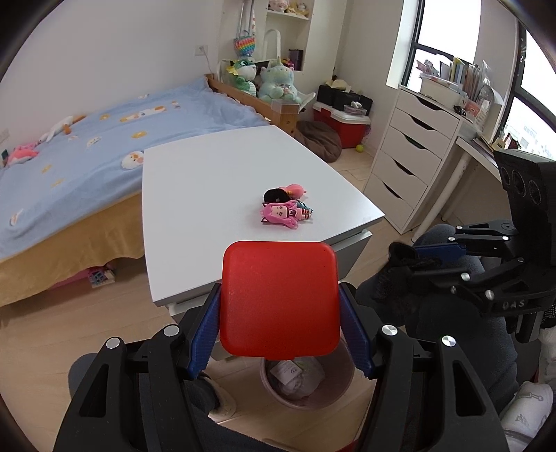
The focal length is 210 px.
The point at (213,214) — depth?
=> Roughly 27.7 centimetres.
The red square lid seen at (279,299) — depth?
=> Roughly 10.3 centimetres.
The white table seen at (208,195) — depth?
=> Roughly 30.3 centimetres.
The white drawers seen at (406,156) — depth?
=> Roughly 84.5 centimetres.
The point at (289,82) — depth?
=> Roughly 111.4 centimetres.
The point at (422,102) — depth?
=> Roughly 64.4 centimetres.
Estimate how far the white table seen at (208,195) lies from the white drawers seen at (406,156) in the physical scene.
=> Roughly 94.8 centimetres.
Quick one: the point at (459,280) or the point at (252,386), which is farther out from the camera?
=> The point at (252,386).
